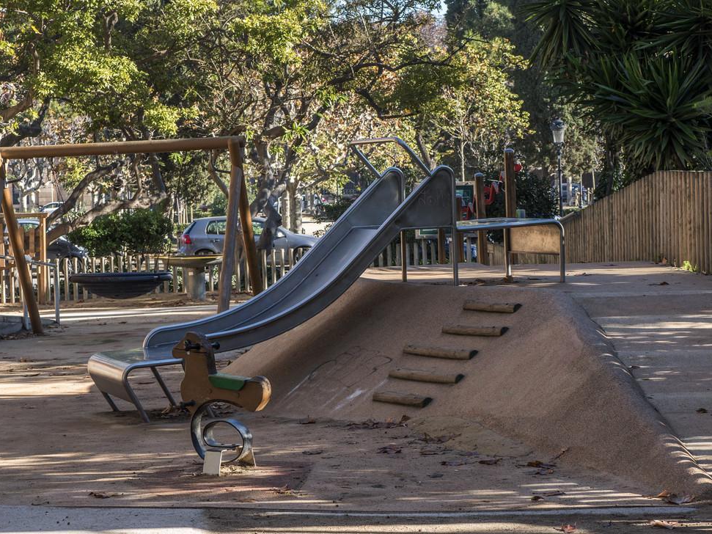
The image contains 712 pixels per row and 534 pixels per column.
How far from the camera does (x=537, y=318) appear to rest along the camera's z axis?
28.2ft

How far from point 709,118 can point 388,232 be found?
24.3 feet

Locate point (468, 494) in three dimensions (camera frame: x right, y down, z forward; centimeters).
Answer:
(65, 130, 566)

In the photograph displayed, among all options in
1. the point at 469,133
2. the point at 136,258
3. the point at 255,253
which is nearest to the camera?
the point at 255,253

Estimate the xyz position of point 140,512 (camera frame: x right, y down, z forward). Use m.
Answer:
(-1.10, 1.26, 5.10)

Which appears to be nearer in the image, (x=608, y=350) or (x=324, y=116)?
(x=608, y=350)

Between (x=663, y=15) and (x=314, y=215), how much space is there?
34.9 m

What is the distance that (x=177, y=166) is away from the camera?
99.8 feet

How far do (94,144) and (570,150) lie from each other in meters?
39.3

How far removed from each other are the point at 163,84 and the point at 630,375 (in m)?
17.9

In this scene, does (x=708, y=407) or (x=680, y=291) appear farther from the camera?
(x=680, y=291)

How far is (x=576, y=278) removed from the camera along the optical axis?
1080 cm

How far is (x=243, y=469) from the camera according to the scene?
21.2ft

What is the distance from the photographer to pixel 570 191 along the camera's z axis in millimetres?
68181

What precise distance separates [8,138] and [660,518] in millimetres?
22143

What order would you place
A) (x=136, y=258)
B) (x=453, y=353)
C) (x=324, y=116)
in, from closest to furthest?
(x=453, y=353), (x=136, y=258), (x=324, y=116)

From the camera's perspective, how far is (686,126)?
14875 millimetres

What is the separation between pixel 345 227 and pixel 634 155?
5999mm

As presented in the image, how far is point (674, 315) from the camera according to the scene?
8719mm

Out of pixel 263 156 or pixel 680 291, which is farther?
pixel 263 156

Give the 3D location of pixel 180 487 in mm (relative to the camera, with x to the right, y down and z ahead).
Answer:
(-1053, 1319, 5955)

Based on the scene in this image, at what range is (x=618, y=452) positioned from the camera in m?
6.26

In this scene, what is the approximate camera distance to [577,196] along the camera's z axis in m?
73.5
